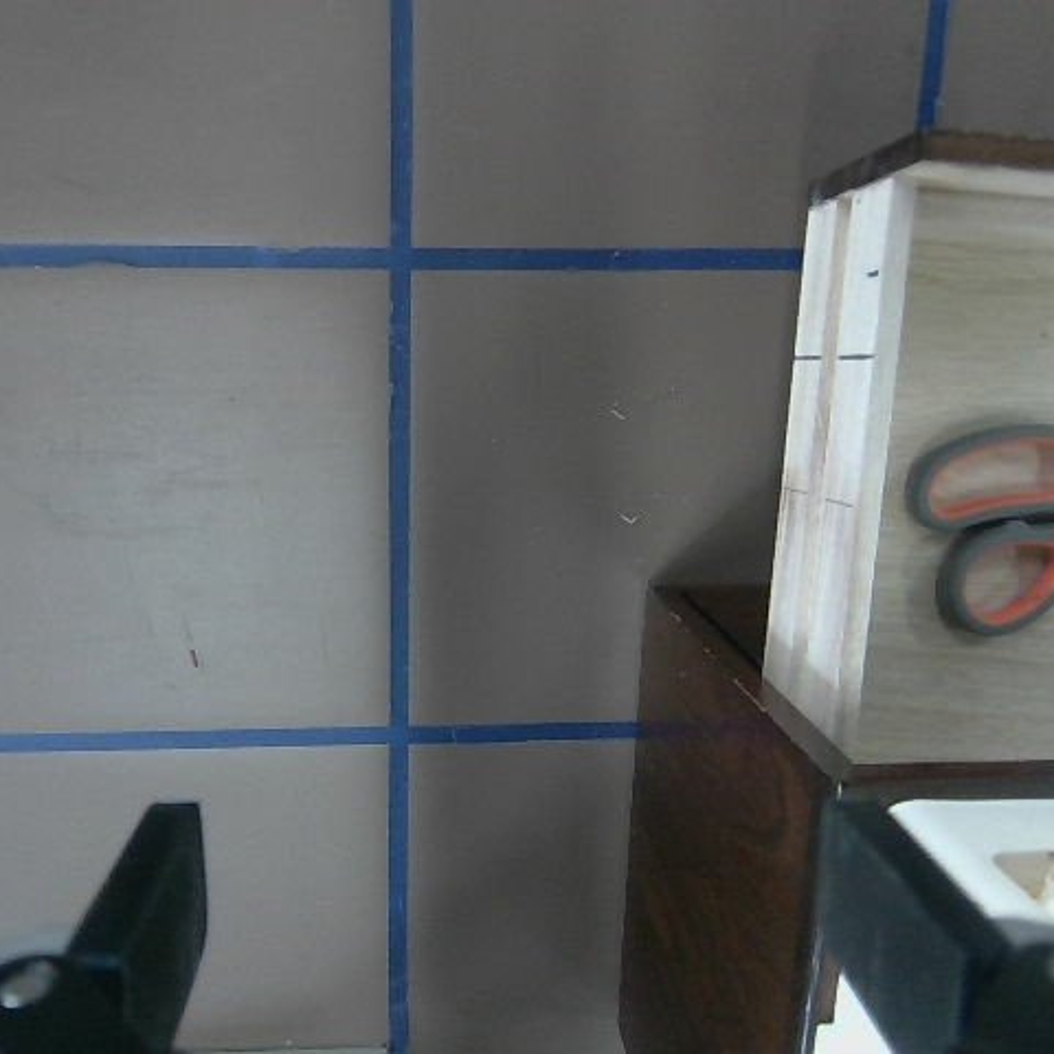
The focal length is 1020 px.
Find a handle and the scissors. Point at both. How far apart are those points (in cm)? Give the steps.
Handle: pixel (1004, 572), depth ≈ 39.4 cm
Scissors: pixel (1028, 495), depth ≈ 38.4 cm
Gap in the image plane ≈ 3.0 cm
Depth gap = 39.4 - 38.4 = 1.0 cm
Straight-line distance = √(gap in the image plane² + depth gap²) = √(3.0² + 1.0²) = 3.2 cm
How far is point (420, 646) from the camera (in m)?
0.511
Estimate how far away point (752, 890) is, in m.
0.387
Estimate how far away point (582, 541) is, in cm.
50.4
